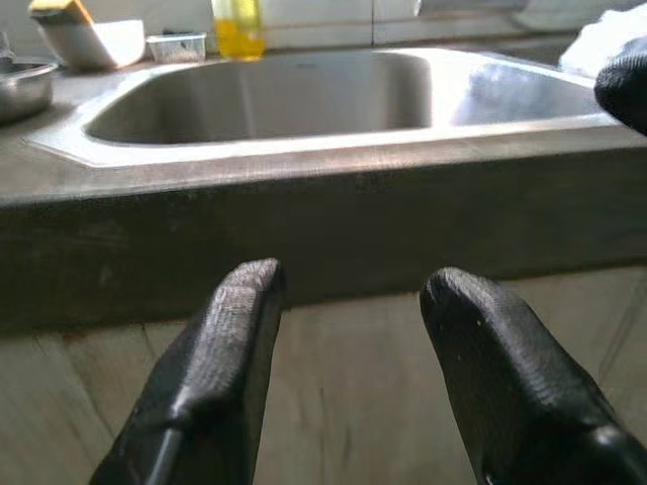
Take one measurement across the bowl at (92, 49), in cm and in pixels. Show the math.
Actual span: about 5.4 cm
Edge pixels: (91, 24), (94, 69)
Span in pixels = sqrt((94 - 91)^2 + (69 - 24)^2) = 45 px
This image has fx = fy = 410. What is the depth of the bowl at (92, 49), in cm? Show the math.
Distance = focal length * actual span / span in pixels = 410 * 5.4 / 45 = 49.2 cm
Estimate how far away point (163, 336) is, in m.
0.242
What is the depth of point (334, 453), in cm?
33.0
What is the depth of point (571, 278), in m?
0.251
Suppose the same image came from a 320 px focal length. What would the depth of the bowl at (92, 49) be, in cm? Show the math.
Distance = focal length * actual span / span in pixels = 320 * 5.4 / 45 = 38.4 cm
